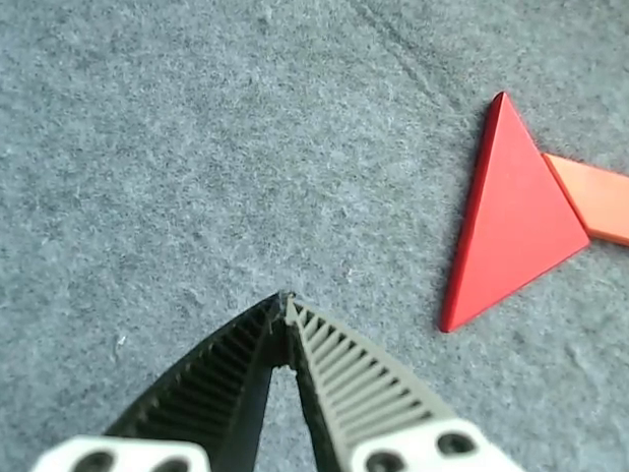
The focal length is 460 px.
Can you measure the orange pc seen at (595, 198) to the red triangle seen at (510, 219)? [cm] 3.6 cm.
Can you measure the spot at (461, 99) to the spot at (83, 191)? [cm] 14.8 cm.
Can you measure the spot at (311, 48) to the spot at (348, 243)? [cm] 7.8 cm.
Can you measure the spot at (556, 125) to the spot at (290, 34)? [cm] 11.4 cm.
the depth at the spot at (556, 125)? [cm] 18.9 cm.
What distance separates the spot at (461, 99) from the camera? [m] 0.185 m.
